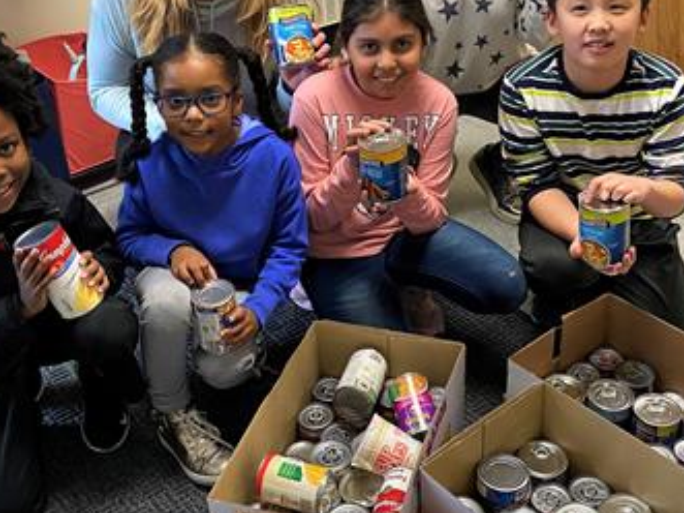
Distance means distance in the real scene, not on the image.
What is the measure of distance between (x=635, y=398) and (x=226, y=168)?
793 millimetres

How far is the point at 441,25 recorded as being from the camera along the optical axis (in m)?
2.10

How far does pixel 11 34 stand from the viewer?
2643 mm

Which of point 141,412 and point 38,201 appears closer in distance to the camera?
point 38,201

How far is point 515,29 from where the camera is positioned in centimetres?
213

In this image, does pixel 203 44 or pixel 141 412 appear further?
pixel 141 412

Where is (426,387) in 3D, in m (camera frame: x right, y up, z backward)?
(0.14, -0.21, -1.51)

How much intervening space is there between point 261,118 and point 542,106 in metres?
0.54

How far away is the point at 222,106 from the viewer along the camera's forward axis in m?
1.55

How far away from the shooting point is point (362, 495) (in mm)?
1373

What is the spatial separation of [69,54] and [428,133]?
4.15 ft

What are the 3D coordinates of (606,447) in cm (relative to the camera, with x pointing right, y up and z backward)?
(39, -28, -137)

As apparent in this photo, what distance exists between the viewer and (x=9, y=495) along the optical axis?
1.56m

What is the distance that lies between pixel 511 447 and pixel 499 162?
1.08m

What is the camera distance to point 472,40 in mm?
2133

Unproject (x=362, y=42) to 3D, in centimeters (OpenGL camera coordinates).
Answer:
(4, 37, -161)

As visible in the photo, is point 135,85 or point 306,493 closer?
point 306,493

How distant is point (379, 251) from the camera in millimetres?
1790

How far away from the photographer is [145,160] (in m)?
1.67

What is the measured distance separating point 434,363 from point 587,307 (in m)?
0.28

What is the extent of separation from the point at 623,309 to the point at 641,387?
140mm
